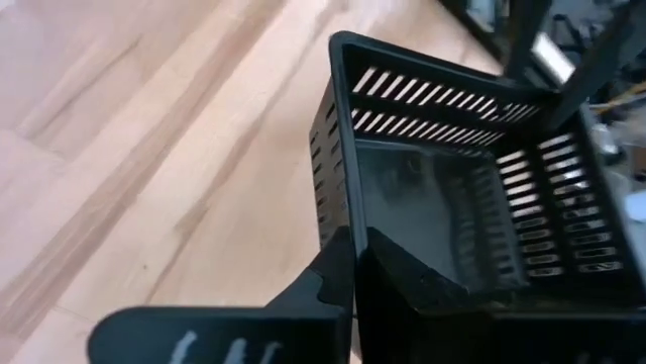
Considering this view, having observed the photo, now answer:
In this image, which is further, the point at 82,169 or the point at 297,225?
the point at 297,225

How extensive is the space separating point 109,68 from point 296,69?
0.16 m

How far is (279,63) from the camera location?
0.32 meters

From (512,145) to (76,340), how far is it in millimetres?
289

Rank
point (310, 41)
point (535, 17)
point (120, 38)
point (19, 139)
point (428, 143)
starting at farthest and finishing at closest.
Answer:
point (310, 41), point (120, 38), point (19, 139), point (428, 143), point (535, 17)

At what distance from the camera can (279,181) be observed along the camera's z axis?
0.938 feet

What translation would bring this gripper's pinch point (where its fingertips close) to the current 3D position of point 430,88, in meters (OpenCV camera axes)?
(0.036, -0.060, 0.033)

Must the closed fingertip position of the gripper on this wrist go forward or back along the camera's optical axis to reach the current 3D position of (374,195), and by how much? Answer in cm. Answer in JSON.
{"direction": "forward", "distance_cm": 5.5}

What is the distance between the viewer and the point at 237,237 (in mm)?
258

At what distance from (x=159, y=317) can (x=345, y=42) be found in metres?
0.11

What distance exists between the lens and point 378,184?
16.6cm

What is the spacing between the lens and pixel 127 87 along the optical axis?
0.807ft

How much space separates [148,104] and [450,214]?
230 mm

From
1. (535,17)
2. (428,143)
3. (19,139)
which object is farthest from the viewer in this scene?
(19,139)

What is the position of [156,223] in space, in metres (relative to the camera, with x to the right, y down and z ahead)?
(-0.119, 0.029, 0.233)

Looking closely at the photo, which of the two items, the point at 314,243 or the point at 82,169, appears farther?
the point at 314,243

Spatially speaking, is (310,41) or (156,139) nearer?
(156,139)

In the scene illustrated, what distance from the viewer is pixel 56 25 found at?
233 mm

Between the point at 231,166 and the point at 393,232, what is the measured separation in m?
0.16

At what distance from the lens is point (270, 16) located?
32.5 centimetres

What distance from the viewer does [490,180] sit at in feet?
0.66

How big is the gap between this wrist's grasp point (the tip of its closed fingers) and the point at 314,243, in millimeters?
183

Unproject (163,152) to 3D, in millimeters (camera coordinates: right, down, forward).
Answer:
(-122, -24, 247)

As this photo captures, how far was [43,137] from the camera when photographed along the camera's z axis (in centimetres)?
21.4

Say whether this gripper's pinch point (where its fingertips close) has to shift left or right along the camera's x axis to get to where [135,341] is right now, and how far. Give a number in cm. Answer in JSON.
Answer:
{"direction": "left", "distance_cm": 3.1}

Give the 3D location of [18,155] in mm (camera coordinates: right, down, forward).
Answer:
(-194, -18, 206)

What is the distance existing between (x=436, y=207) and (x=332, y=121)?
91 millimetres
